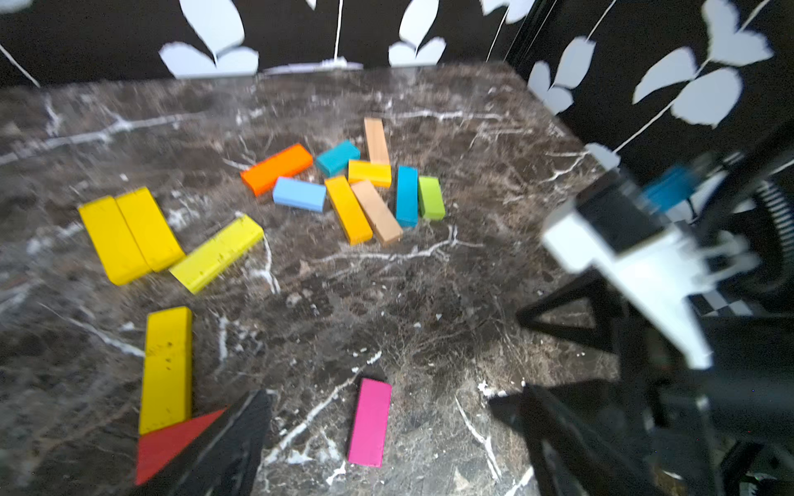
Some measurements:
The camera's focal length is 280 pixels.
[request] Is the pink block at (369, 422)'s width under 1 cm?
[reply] no
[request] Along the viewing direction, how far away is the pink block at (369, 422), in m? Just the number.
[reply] 0.244
